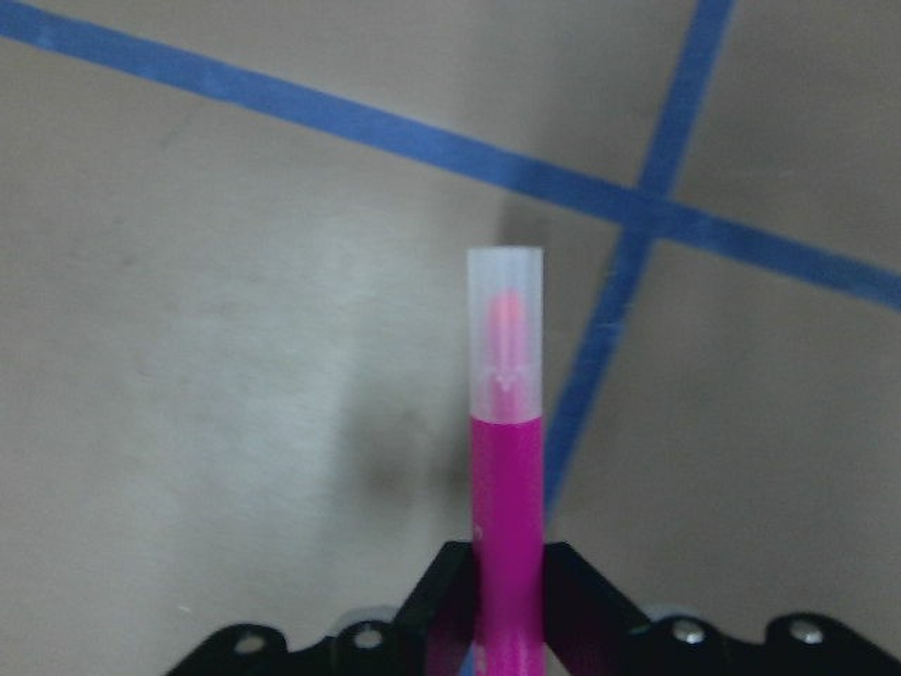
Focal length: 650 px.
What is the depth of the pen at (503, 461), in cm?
14.1
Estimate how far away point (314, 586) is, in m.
0.192
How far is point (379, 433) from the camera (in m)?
0.188
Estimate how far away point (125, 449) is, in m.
0.186
